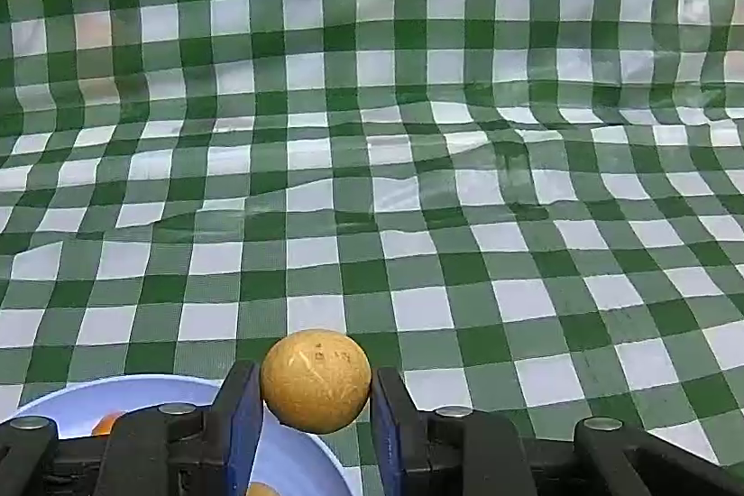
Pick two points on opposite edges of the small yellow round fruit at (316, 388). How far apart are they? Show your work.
True span ≈ 2.1 cm
Edges: (316, 329), (316, 432)
Span in the image = 432 − 329 = 103 px
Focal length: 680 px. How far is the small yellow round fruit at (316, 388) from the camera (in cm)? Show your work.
Distance from the camera = focal length × true span / span in the image = 680 × 2.1 / 103 = 13.9 cm
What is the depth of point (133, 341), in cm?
37.4
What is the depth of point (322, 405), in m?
0.13
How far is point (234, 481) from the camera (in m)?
0.09
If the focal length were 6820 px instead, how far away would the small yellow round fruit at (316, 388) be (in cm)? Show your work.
Distance from the camera = focal length × true span / span in the image = 6820 × 2.1 / 103 = 139.0 cm
